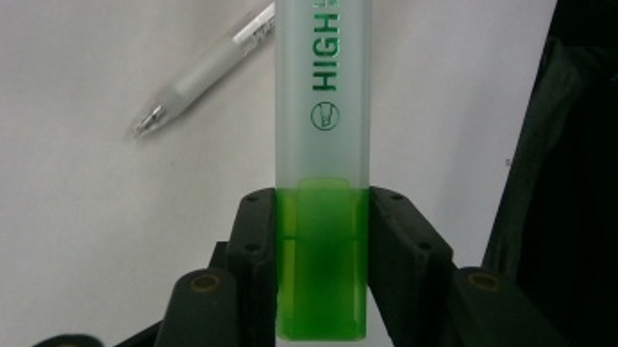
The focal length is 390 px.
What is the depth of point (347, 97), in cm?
8.4
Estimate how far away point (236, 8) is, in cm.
16.5
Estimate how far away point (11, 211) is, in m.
0.150
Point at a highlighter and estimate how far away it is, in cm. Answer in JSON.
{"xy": [322, 4], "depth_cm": 8.2}
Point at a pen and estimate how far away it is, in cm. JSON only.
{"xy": [238, 43], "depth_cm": 15.5}
